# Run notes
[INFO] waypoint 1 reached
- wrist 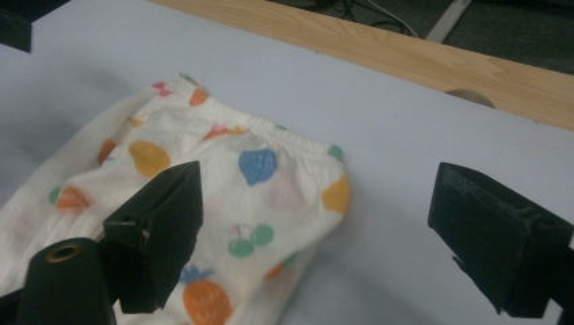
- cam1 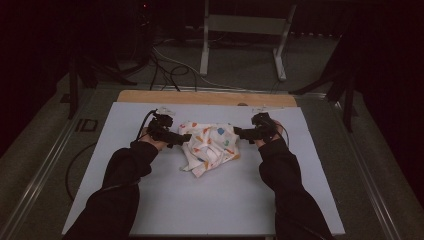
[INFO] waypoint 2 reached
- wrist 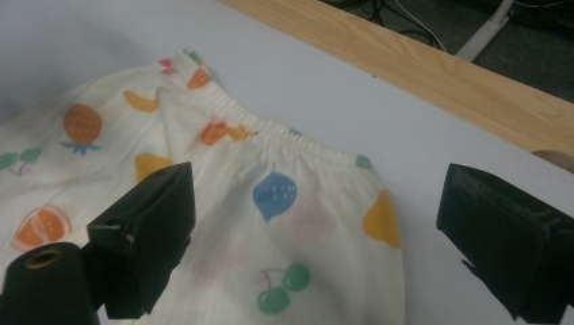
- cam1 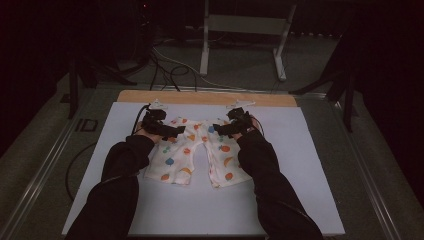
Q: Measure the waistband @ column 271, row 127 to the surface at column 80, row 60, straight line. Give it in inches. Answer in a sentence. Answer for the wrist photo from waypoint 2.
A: A straight line from the waistband @ column 271, row 127 to the surface at column 80, row 60 would be 7.6 inches long.
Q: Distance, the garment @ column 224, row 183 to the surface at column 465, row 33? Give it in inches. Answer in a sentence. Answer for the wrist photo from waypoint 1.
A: The garment @ column 224, row 183 and the surface at column 465, row 33 are 58.7 inches apart.
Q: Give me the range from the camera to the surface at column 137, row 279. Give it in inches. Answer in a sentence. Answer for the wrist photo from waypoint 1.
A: The camera is separated from the surface at column 137, row 279 by 2.5 inches.
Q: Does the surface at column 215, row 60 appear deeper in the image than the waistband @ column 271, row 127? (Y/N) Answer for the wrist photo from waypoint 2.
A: Y.
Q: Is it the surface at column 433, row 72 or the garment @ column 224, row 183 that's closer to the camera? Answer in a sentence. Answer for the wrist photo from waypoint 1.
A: Between the surface at column 433, row 72 and the garment @ column 224, row 183, the one more in the foreground is the garment @ column 224, row 183.
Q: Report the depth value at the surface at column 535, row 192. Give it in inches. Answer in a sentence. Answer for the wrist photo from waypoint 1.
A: From where the picture was taken, the surface at column 535, row 192 is about 7.8 inches away.
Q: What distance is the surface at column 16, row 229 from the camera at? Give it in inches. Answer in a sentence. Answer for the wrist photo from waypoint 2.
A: The image puts the surface at column 16, row 229 at a depth of 6.9 inches.
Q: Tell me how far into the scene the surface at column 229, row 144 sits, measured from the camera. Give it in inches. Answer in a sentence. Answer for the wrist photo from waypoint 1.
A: The distance between the lens and the surface at column 229, row 144 is 8.5 inches.
